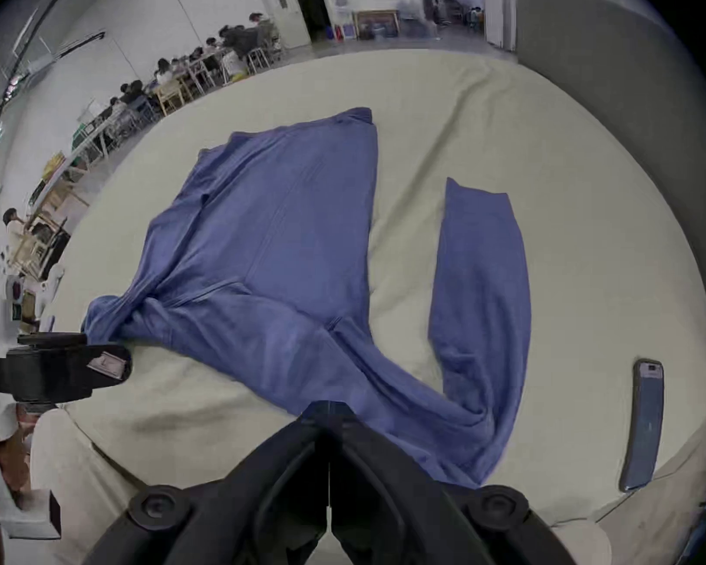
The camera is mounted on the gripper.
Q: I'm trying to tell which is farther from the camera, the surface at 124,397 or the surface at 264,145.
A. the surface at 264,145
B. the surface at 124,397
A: A. the surface at 264,145
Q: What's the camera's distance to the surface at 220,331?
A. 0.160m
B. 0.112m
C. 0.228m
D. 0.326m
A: C. 0.228m
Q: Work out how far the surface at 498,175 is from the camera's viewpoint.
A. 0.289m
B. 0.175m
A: A. 0.289m
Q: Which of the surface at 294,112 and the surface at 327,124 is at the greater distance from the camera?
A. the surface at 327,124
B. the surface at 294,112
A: B. the surface at 294,112
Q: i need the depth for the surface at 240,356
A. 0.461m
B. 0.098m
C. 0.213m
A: C. 0.213m
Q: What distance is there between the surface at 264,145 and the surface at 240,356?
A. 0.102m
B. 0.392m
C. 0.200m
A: B. 0.392m
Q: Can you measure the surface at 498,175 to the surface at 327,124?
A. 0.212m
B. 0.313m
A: B. 0.313m
